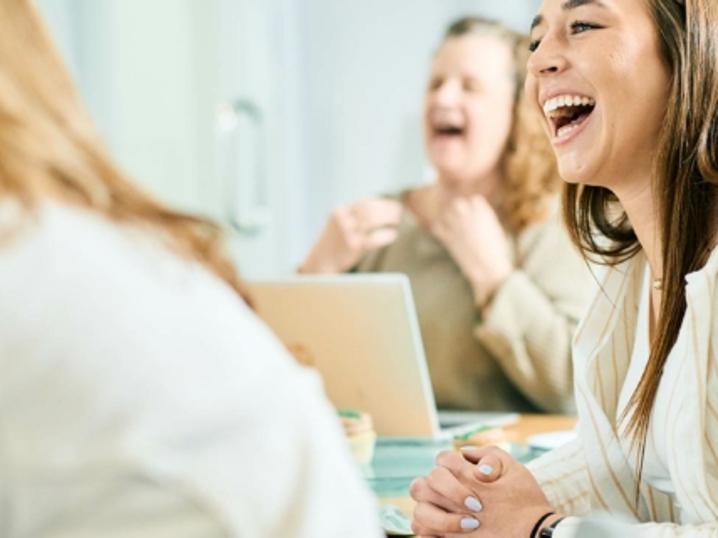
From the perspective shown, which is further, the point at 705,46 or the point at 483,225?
the point at 483,225

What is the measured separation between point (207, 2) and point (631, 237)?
287 cm

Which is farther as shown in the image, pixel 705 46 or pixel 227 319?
pixel 705 46

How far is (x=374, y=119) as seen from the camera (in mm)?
4127

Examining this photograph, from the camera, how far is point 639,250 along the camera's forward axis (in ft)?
5.17

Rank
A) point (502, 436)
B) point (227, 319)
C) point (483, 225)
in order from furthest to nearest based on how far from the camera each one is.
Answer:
point (483, 225), point (502, 436), point (227, 319)

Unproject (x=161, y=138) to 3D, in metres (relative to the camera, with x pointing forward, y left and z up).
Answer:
(4.14, 0.64, 0.43)

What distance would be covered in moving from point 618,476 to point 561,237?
4.96 feet

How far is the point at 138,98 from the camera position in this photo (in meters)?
4.06

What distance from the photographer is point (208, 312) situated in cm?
62

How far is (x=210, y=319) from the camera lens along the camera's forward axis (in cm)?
61

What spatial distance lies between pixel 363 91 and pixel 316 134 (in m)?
0.23

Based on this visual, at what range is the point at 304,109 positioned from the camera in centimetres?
424

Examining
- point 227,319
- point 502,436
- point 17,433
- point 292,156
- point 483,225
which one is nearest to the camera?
point 17,433

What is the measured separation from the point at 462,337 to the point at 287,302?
1.04m

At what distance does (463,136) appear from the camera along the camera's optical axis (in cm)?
307

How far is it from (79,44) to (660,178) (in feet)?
9.48

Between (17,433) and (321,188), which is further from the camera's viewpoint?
(321,188)

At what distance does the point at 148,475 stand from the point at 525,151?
8.35 feet

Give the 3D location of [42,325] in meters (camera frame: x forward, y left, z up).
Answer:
(0.54, 0.14, -0.02)

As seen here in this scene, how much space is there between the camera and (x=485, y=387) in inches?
115

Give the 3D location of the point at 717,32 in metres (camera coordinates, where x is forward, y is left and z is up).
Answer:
(1.33, -0.39, 0.25)

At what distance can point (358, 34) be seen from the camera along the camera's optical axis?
4.13 metres
